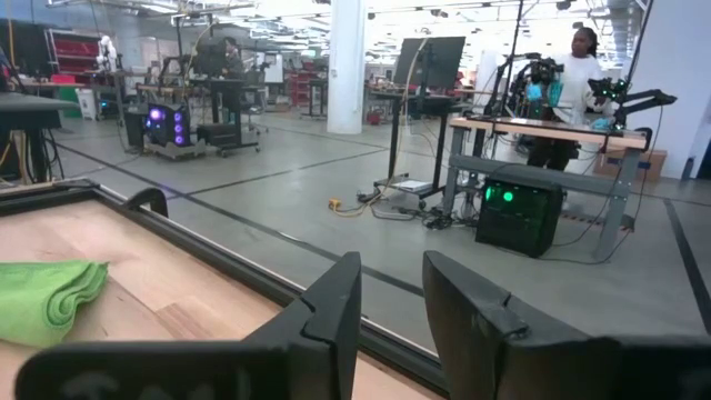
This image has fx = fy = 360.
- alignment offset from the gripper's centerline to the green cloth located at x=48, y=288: 31.4 centimetres to the left; 14.7 centimetres down
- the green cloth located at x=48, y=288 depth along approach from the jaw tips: 20.2 centimetres
